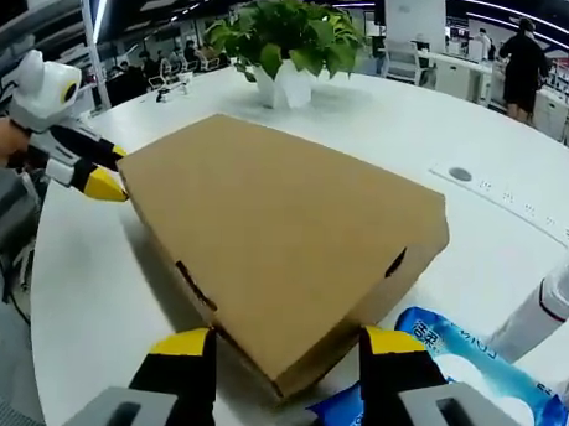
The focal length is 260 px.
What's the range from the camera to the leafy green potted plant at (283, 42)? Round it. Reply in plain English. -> It's roughly 19 inches from the lens.
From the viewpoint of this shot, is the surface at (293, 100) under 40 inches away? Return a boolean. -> true
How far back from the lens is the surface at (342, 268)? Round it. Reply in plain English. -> 4 inches from the camera.
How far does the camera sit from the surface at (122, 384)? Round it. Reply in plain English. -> Estimated at 6 inches.
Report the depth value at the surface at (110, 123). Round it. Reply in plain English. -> The surface at (110, 123) sits about 34 inches away.
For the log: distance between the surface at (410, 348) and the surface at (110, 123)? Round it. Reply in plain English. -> That's roughly 47 inches.
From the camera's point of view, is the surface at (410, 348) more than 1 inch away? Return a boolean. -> true
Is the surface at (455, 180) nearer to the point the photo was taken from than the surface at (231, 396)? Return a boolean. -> false
